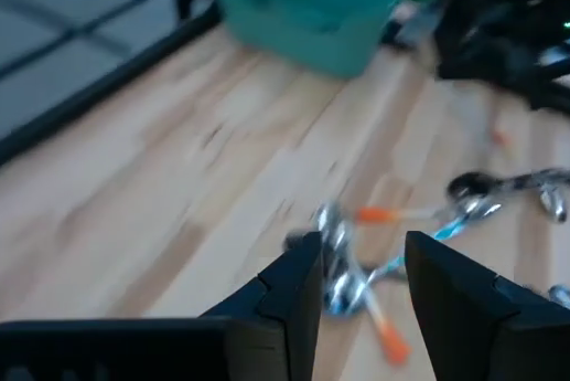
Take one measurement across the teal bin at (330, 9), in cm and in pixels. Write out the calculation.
Real size ≈ 24.2 cm
Edges: (229, 30), (382, 30)
Size in pixels = 382 − 229 = 153 px
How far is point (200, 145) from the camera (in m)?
0.438
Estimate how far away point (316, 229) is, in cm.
39.2
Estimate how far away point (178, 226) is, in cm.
36.7
